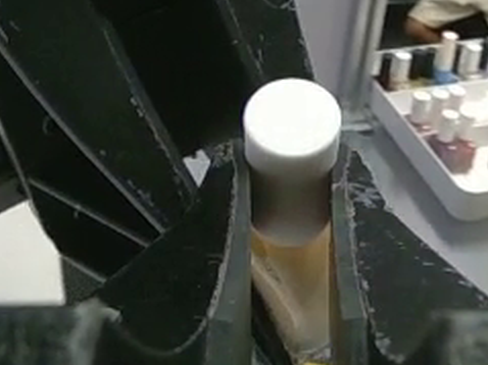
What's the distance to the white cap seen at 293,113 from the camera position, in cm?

13.2 centimetres or so.

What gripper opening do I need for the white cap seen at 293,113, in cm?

Best guess: 1.6 centimetres.

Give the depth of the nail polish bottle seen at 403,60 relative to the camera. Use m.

Maybe 0.835 metres.

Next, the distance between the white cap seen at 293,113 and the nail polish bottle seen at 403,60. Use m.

Straight line: 0.711 metres.

